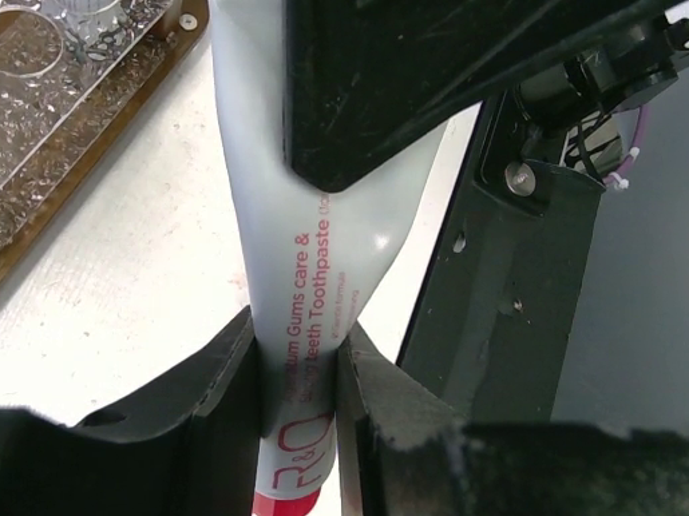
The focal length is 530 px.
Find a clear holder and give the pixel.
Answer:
[14,108]

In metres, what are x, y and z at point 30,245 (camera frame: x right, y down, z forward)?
(-0.174, -0.007, 0.281)

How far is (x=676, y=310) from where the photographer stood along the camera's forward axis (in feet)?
1.603

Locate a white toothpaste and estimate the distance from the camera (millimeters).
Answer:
[290, 241], 101 millimeters

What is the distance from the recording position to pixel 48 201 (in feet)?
0.926

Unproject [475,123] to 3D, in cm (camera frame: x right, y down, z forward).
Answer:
(10.9, -11.3, 44.7)

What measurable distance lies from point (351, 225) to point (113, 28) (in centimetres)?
21.7

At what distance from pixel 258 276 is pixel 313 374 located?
0.027 m

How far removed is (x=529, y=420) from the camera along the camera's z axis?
40.6cm

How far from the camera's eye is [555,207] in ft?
1.505

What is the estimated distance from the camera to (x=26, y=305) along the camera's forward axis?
0.966 ft

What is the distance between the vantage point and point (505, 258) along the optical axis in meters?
0.429

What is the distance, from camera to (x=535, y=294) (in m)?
0.433

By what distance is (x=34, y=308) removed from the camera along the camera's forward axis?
296 mm

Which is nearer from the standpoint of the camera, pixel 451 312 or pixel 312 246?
pixel 312 246

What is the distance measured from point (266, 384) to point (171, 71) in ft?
0.922

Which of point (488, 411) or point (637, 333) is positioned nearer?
point (488, 411)

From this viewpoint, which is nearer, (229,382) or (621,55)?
(229,382)
